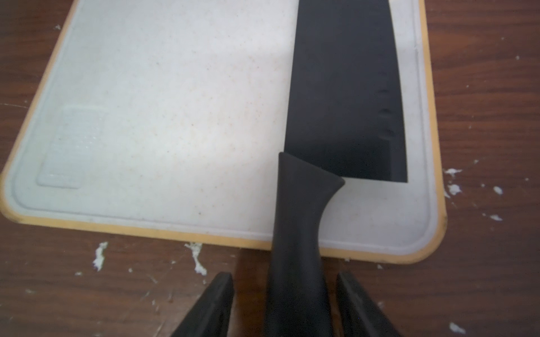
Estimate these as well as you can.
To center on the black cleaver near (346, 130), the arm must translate right.
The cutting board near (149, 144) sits 109 mm from the gripper's fingertips.
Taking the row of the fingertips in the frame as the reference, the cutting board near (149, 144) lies above it.
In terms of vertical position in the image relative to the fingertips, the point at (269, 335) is further down.
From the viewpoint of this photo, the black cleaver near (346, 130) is 117 mm away.
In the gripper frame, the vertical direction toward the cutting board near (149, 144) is up.
